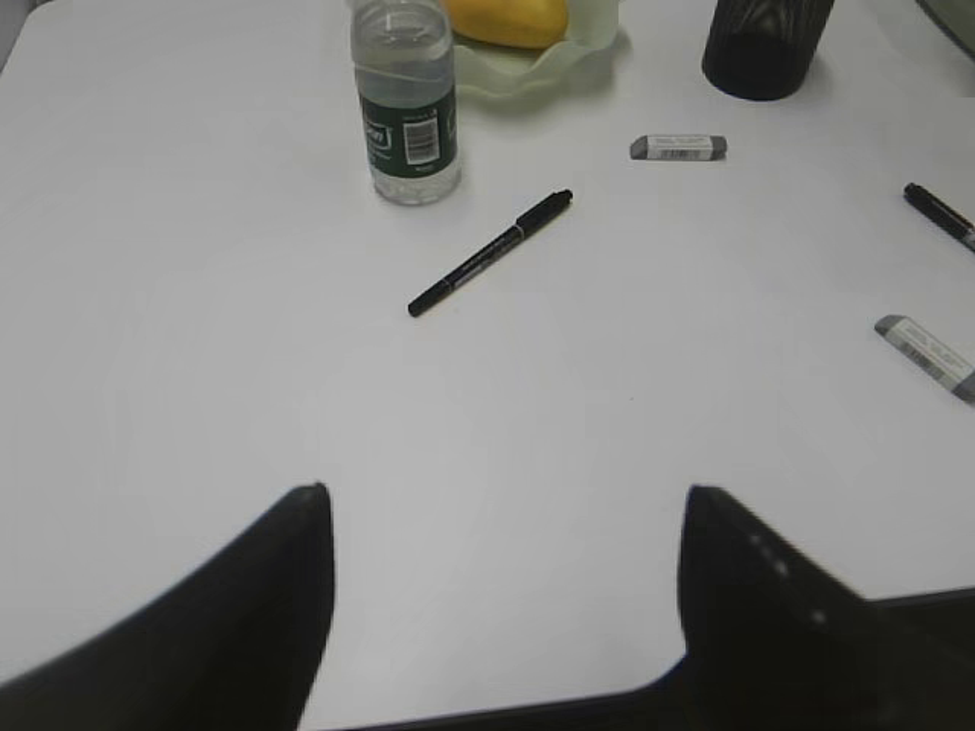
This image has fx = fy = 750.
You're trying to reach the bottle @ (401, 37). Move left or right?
left

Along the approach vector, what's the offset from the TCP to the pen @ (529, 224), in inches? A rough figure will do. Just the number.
15

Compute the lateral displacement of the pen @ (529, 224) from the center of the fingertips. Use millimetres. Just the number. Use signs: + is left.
-21

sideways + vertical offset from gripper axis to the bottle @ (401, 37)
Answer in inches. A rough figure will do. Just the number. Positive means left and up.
[2, 3]

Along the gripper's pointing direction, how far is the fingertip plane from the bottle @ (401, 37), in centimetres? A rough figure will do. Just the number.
35

